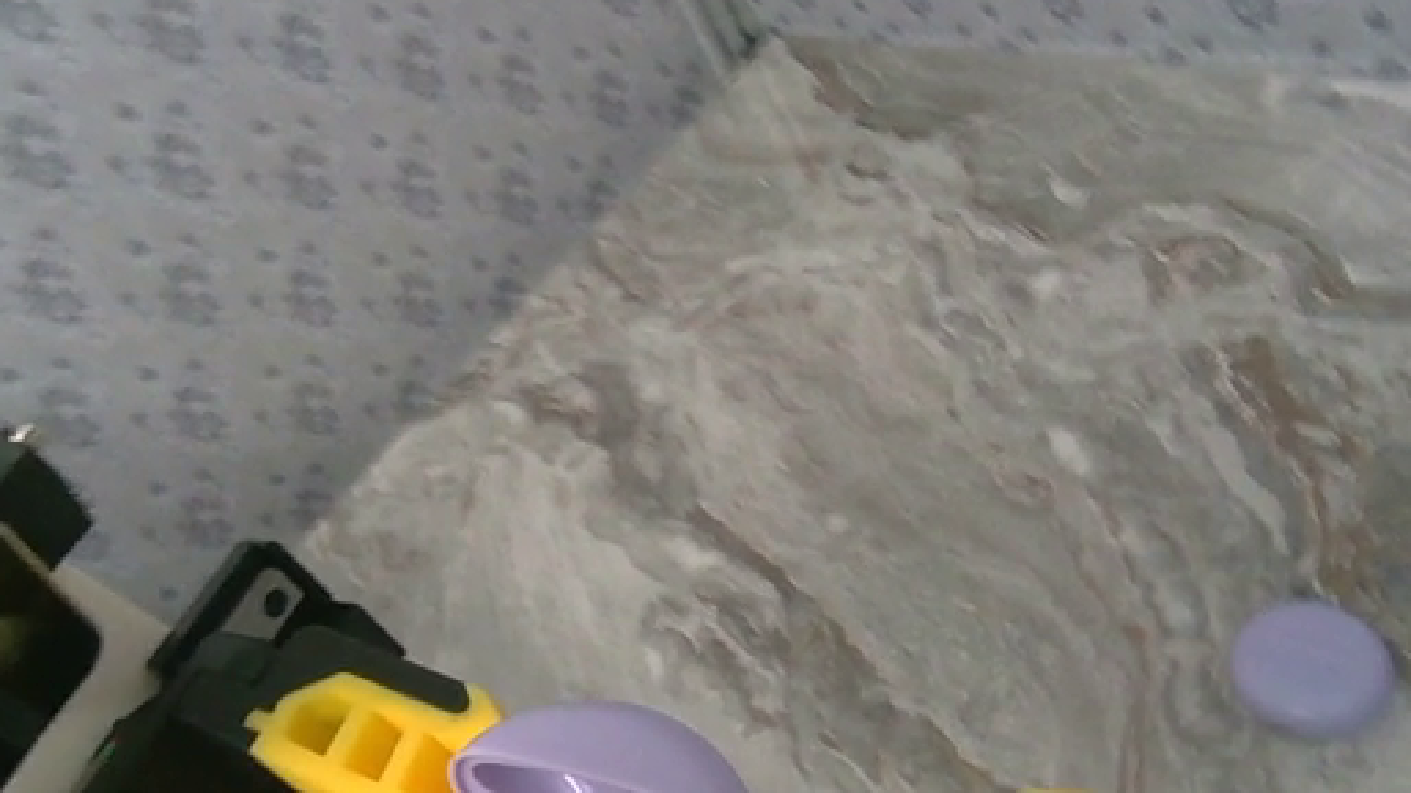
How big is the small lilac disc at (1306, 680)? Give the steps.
Actual size ≈ 4.9 cm
Opposite edges: (1279, 729), (1347, 610)
Size in pixels = √((1347 − 1279)² + (729 − 610)²) = 137 px
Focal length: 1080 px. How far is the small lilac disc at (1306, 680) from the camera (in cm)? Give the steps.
Depth = focal length × actual size ÷ size in pixels = 1080 × 4.9 ÷ 137 = 38.6 cm
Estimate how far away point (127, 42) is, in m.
0.667
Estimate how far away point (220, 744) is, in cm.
19.0
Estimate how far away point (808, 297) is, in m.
0.654
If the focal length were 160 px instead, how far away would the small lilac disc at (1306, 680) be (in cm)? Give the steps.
Depth = focal length × actual size ÷ size in pixels = 160 × 4.9 ÷ 137 = 5.7 cm
